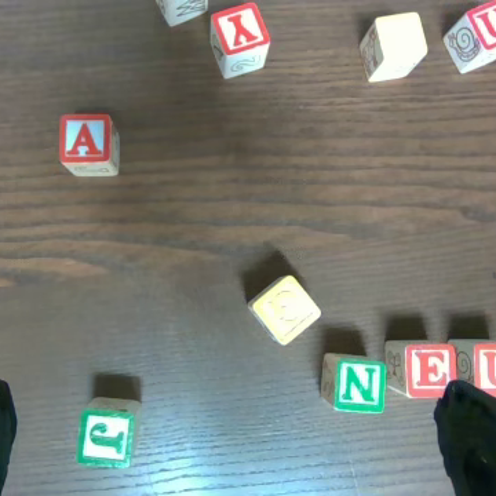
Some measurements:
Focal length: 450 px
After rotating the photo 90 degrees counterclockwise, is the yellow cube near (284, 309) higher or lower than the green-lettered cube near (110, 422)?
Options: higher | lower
higher
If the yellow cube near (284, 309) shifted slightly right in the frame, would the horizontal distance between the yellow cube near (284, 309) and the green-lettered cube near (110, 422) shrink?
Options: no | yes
no
